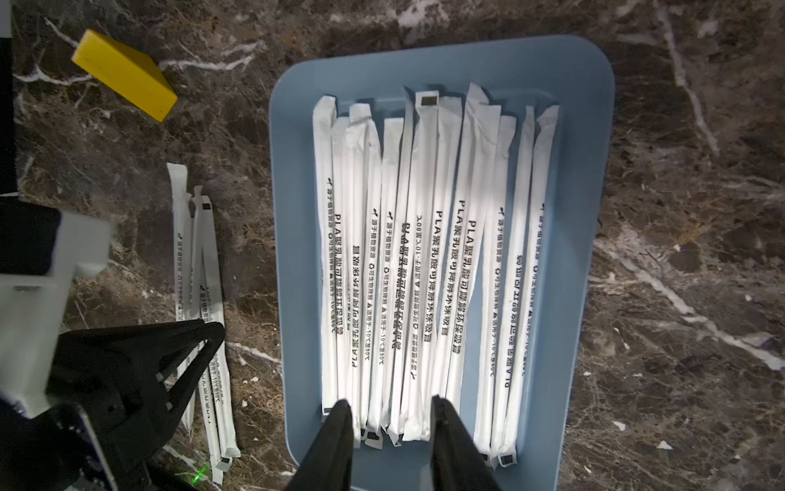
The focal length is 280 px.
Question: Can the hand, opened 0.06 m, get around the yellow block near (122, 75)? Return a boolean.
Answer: true

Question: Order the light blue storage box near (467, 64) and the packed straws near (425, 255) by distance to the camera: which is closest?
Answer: the light blue storage box

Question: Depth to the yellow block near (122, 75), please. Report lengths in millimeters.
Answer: roughly 212 mm

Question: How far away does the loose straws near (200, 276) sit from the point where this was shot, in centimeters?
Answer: roughly 25.3 cm

